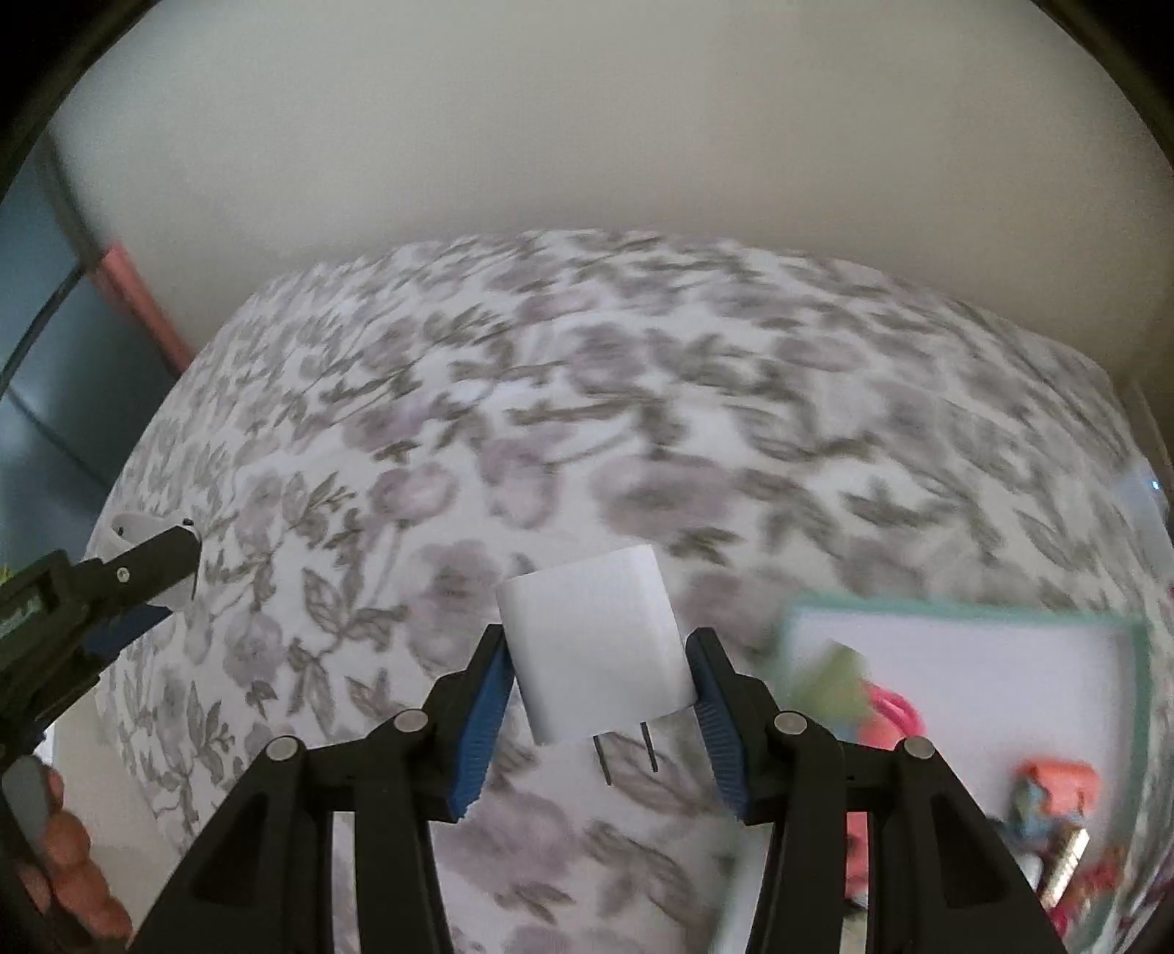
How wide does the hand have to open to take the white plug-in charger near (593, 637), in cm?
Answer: 3.8 cm.
